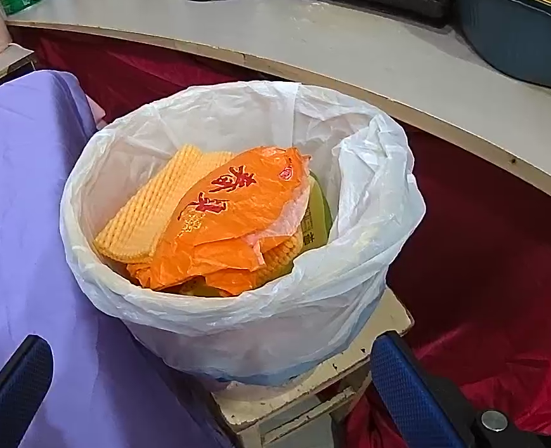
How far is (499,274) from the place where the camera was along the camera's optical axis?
1.423 feet

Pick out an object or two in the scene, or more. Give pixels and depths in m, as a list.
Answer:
- orange bag [227, 209]: 0.240 m
- yellow foam sheet [146, 209]: 0.294 m
- bin [241, 310]: 0.197 m
- stool [304, 393]: 0.429 m

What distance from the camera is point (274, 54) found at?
14.91 inches

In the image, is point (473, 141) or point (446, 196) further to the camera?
point (446, 196)

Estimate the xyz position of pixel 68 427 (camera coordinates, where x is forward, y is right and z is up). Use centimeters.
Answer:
(18.1, -11.4, -11.8)

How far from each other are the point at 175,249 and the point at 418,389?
172mm

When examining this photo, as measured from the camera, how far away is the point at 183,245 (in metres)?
0.22

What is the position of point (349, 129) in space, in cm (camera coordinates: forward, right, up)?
(31.7, 6.3, 7.8)

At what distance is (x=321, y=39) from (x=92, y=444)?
43.1cm

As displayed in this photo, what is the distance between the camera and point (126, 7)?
0.58 m

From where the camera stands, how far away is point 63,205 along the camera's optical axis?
10.19 inches

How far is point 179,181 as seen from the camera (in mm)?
317

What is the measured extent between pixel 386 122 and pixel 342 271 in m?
0.13

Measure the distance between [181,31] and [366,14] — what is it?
24.6 cm

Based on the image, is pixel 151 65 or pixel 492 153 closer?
pixel 492 153

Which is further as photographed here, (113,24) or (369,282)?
(113,24)

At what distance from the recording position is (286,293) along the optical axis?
0.20 metres

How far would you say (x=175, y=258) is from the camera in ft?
0.73
